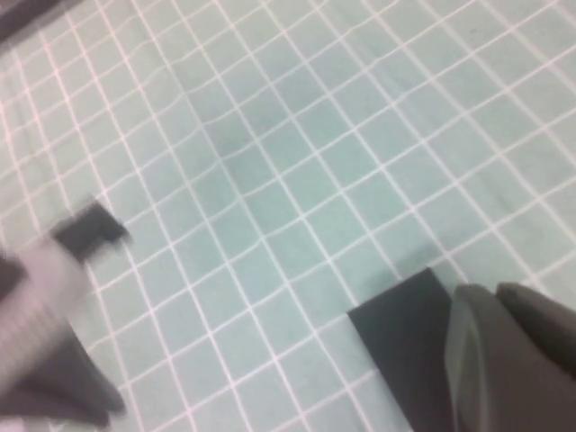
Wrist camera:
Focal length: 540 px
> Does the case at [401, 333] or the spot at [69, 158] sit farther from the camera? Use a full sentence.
Of the case at [401, 333] and the spot at [69, 158], the more distant from the viewpoint is the spot at [69, 158].
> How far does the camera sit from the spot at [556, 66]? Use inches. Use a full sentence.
The depth of the spot at [556, 66] is 18.2 inches.
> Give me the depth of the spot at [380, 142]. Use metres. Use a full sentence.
From the lens, the spot at [380, 142] is about 0.475 metres away.
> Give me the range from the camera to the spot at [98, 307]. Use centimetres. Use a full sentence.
Along the camera's viewing axis, the spot at [98, 307] is 48.5 centimetres out.
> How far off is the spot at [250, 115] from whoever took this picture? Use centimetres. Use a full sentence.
The spot at [250, 115] appears at a camera distance of 52.1 centimetres.
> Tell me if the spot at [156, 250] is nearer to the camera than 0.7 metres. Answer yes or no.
yes
